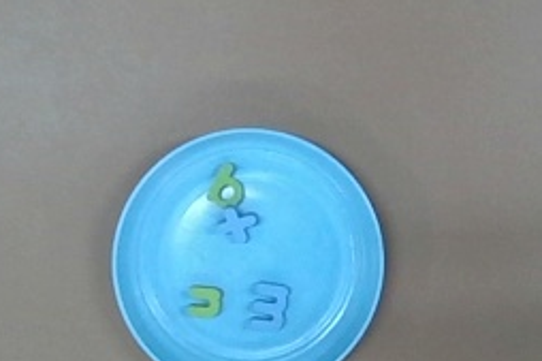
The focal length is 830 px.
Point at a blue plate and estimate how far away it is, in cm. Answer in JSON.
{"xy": [248, 250], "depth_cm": 62.8}
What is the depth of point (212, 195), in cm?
62.0
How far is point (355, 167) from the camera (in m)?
0.635
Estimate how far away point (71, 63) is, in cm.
61.8
